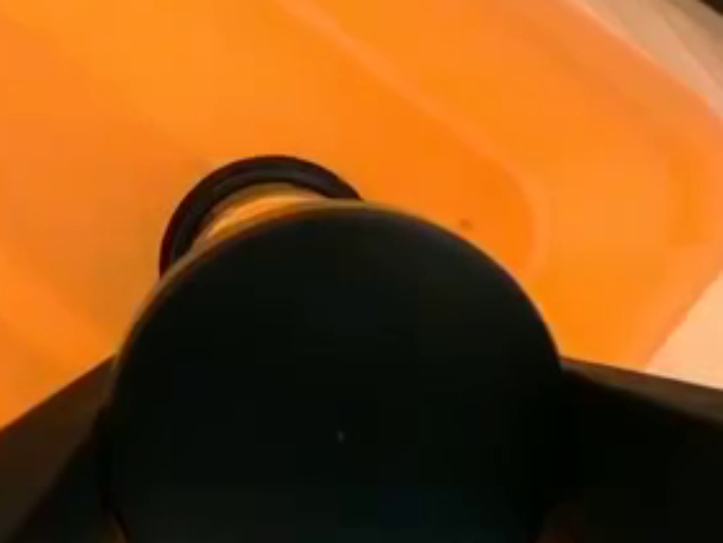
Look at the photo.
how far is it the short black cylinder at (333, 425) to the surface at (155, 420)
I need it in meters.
0.016 meters
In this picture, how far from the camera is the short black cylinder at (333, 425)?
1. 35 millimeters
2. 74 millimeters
2
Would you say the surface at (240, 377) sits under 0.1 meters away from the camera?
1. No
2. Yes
2
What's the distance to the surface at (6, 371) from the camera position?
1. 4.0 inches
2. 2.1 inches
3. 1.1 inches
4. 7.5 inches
4
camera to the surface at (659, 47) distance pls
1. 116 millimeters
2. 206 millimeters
2
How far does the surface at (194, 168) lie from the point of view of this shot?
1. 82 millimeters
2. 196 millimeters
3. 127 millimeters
2
